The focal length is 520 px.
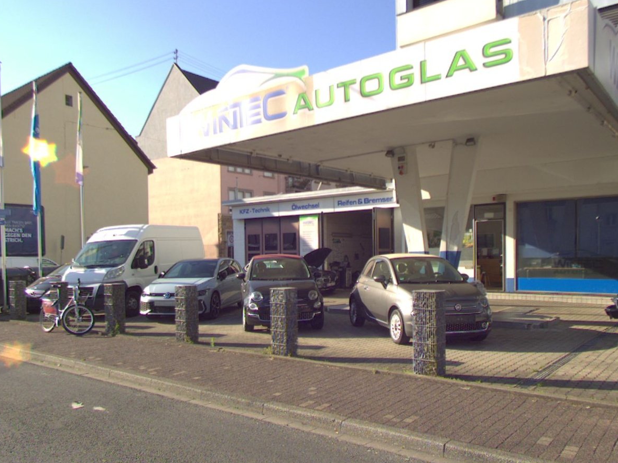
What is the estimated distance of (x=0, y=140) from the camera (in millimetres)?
15819

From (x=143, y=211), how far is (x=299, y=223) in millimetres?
16794

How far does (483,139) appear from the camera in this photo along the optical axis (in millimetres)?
11821

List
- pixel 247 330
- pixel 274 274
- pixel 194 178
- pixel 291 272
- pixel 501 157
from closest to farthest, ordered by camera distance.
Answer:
pixel 247 330 < pixel 291 272 < pixel 274 274 < pixel 501 157 < pixel 194 178

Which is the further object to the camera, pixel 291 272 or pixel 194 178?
pixel 194 178

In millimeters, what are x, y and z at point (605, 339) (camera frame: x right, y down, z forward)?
(5087, 1805, 9097)

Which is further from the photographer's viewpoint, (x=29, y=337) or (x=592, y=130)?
(x=592, y=130)

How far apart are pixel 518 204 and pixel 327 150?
7.53 m

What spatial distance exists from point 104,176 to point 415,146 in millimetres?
25820

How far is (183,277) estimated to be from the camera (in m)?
14.2

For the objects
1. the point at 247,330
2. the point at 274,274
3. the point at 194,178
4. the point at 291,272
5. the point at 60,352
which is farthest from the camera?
the point at 194,178

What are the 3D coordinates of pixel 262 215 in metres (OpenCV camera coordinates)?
(-2.16, -0.70, 23.98)

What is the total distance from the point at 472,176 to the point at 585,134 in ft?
8.71

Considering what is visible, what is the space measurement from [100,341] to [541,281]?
42.0 feet

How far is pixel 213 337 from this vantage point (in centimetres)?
978

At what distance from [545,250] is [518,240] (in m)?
0.93

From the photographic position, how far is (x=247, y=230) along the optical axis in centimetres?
2488

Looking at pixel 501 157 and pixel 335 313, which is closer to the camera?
pixel 335 313

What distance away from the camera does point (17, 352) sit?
9.08 meters

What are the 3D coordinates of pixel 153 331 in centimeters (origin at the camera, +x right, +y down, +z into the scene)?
(-328, 206, 1084)

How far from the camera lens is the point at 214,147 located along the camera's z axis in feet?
33.9

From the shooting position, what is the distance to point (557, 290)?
15.9m

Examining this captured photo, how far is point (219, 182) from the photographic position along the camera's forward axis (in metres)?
41.1
